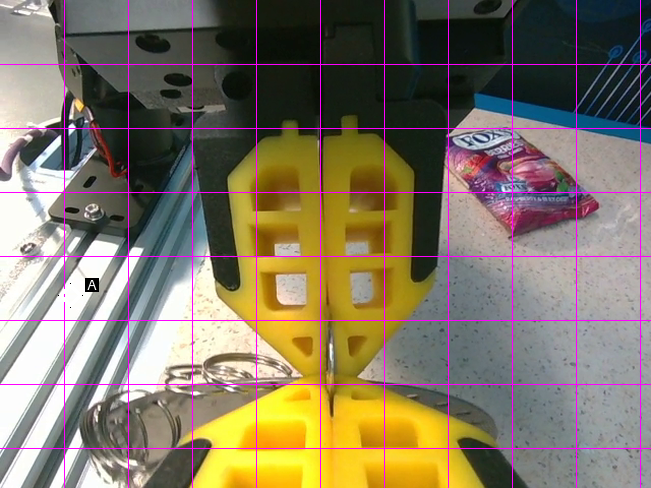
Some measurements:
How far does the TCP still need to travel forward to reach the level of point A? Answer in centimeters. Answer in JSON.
{"result_cm": 16.1}
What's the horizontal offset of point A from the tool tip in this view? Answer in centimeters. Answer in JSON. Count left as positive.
{"left_cm": 17.9}
